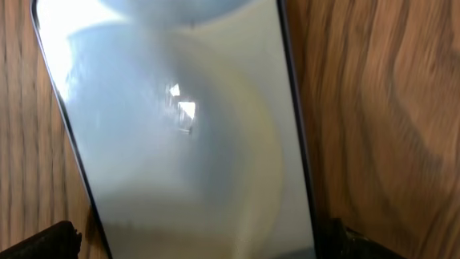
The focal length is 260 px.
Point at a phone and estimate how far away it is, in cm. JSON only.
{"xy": [170, 68], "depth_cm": 8.7}
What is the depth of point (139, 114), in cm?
9.1
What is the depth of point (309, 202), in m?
0.094
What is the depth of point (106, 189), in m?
0.098
